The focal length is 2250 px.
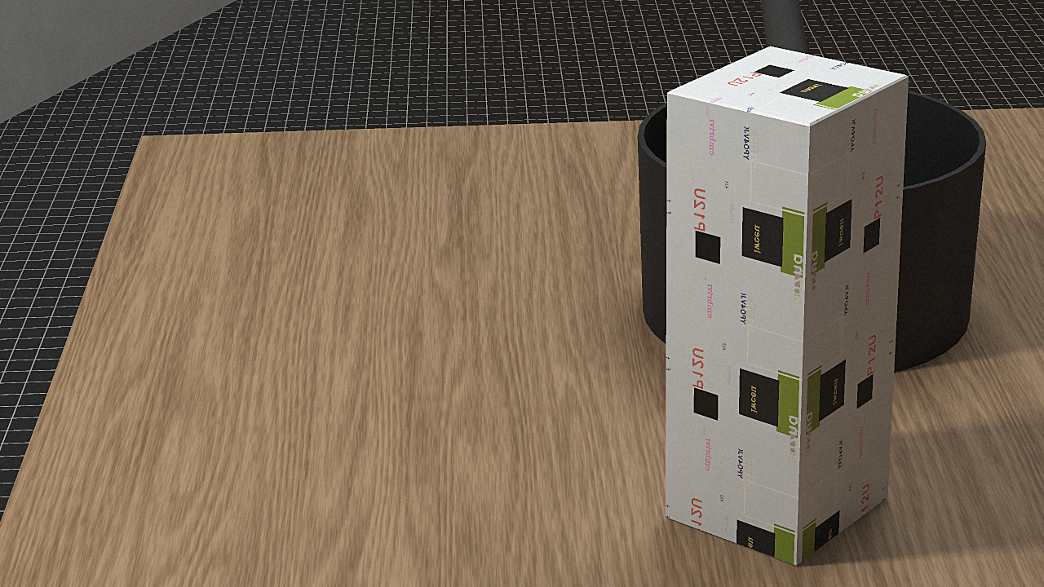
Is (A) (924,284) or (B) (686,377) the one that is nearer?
(B) (686,377)

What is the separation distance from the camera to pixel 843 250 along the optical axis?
88.3 centimetres

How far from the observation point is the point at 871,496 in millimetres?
954

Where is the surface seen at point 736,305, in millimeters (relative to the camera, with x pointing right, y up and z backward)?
(85, -5, -891)

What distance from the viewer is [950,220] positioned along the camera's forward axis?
106.4 cm

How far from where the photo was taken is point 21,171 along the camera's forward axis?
3.75m

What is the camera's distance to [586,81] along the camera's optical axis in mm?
4106

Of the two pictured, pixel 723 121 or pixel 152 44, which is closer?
pixel 723 121

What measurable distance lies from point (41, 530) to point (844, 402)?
0.34 meters

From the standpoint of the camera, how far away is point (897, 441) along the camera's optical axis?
1015mm

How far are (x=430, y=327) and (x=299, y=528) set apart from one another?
0.21 m

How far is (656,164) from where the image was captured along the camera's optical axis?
1079 mm

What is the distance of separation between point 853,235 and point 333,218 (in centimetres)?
45.6

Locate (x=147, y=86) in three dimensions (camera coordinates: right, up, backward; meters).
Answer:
(-0.689, 0.382, -4.142)

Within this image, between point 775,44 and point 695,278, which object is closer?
point 695,278

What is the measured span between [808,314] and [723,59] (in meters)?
3.37

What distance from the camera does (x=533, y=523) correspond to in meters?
0.95
